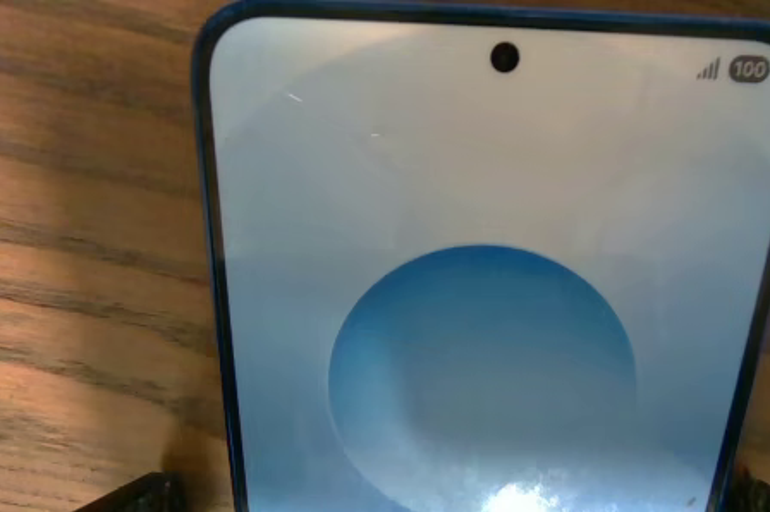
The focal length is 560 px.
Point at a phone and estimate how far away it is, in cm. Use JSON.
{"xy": [501, 177], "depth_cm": 7.0}
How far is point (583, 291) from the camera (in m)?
0.07
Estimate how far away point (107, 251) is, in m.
0.08
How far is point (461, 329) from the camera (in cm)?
7.7
